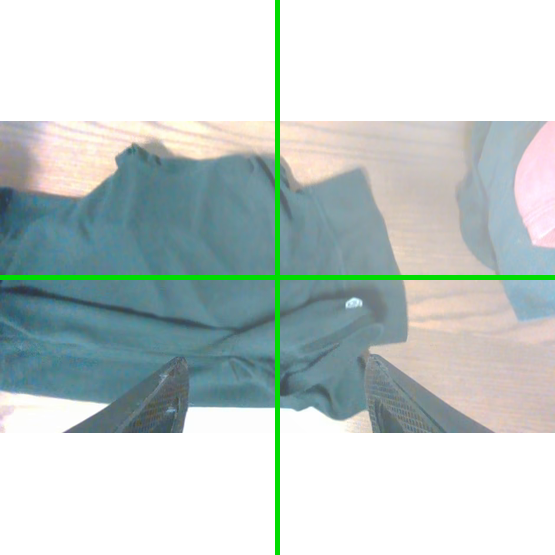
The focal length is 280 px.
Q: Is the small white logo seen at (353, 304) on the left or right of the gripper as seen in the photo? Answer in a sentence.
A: The small white logo seen at (353, 304) is positioned to the gripper's right.
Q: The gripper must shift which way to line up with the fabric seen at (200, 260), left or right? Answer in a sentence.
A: The side of the gripper that the fabric seen at (200, 260) is on is the left.
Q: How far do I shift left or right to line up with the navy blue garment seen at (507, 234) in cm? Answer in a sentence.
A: The TCP must translate sideways to align with the navy blue garment seen at (507, 234), by 21.3 centimetres right.
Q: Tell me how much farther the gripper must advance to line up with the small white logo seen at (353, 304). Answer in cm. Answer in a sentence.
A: The forward offset of the small white logo seen at (353, 304) from the gripper's fingertips along the tool axis is 18.8 centimetres.
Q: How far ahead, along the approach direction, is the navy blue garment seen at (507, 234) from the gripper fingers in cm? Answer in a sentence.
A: The forward offset of the navy blue garment seen at (507, 234) from the gripper's fingertips along the tool axis is 17.8 centimetres.
